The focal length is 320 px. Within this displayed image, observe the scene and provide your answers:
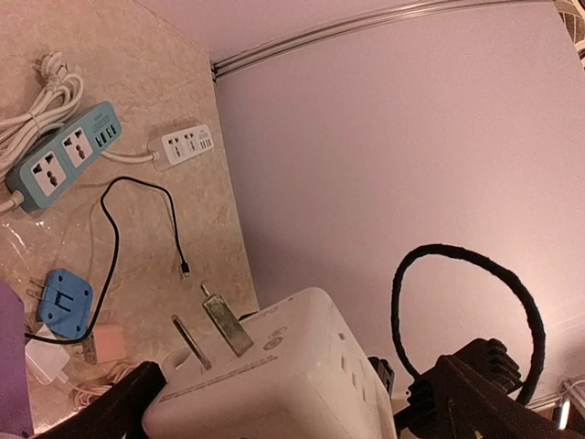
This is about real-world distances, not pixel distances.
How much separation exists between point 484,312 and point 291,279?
0.460 metres

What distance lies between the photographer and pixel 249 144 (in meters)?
0.775

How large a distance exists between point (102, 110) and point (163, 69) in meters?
0.247

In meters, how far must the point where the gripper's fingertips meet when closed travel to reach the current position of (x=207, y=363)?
0.029

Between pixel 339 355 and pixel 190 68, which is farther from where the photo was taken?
pixel 190 68

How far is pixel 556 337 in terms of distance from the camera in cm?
56.1

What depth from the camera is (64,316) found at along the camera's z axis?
25.2cm

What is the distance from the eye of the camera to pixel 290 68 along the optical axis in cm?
74.0

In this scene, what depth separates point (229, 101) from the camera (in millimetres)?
790

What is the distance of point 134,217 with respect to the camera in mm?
402

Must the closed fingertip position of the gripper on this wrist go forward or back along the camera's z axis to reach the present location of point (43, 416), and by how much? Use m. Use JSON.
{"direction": "forward", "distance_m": 0.105}

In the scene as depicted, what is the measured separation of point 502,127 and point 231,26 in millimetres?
641

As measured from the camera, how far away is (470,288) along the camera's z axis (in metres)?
0.630

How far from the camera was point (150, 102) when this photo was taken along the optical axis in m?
0.472

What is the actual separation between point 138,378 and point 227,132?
77.2 cm

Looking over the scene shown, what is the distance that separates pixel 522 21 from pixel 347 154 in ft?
1.926

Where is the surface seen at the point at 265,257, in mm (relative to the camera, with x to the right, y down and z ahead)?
(-67, 89, 768)

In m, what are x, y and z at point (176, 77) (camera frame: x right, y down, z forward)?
(-0.225, -0.275, 0.556)

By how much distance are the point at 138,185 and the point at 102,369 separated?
252 millimetres

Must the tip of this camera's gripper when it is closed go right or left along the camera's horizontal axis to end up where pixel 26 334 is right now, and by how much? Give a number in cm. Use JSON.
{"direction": "left", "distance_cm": 23.5}

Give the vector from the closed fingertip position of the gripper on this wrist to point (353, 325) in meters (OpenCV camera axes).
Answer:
(0.136, 0.191, 0.616)

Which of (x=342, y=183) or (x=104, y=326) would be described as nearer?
(x=104, y=326)

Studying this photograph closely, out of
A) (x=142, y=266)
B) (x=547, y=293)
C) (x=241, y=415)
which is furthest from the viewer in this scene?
(x=547, y=293)

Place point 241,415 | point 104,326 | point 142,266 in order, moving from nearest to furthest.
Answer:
1. point 241,415
2. point 104,326
3. point 142,266

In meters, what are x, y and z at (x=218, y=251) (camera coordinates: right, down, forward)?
(-0.140, 0.058, 0.594)

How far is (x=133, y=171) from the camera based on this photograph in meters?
0.415

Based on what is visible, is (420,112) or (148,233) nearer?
(148,233)
